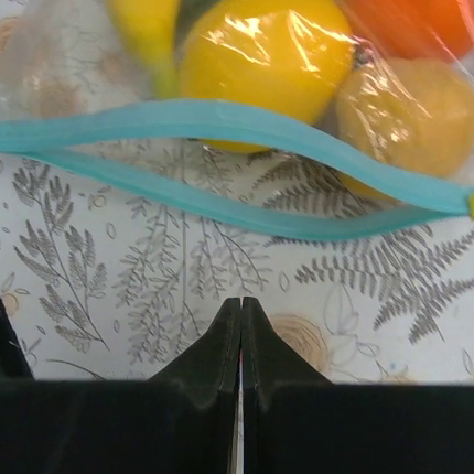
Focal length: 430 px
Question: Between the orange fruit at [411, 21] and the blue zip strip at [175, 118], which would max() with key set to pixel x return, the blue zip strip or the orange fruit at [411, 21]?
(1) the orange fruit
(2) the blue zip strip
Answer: 1

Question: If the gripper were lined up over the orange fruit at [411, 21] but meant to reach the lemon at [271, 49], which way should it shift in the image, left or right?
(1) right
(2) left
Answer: 2

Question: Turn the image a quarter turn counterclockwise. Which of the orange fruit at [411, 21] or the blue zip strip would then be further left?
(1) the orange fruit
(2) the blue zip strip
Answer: 1

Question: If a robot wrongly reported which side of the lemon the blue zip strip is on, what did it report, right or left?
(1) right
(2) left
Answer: 1

